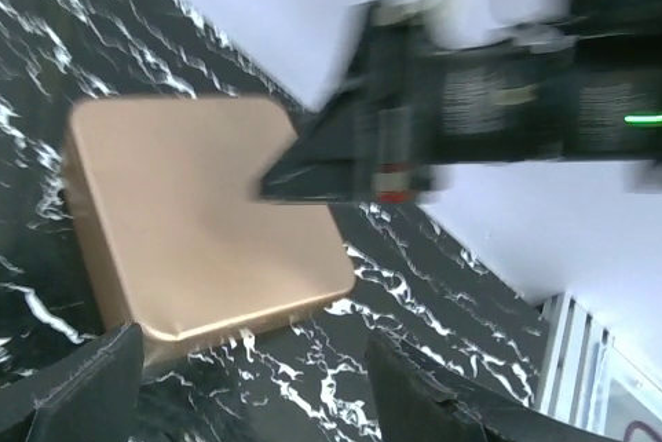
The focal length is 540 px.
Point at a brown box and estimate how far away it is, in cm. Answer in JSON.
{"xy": [194, 262], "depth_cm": 36.1}
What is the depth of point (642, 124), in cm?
22.7
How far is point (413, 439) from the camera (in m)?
0.110
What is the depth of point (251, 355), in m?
0.429
